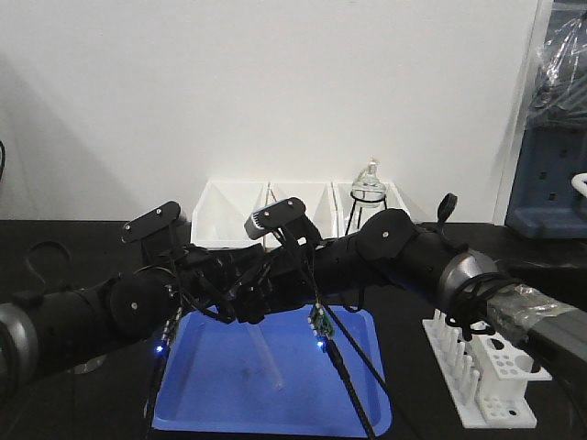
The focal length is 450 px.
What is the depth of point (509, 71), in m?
1.028
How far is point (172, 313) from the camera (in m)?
0.418
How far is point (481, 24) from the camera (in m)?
0.993
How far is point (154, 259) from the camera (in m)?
0.483
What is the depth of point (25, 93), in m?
1.057
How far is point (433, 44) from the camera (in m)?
1.009
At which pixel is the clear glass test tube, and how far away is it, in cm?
(92, 295), 34.7 cm
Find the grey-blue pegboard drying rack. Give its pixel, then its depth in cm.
(545, 204), 113.0 cm
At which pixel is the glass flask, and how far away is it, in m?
(370, 188), 1.014 m
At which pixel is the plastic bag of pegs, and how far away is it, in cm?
(561, 71), 94.2 cm
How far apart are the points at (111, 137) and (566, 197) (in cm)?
113.0
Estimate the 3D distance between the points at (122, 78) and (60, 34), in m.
0.153
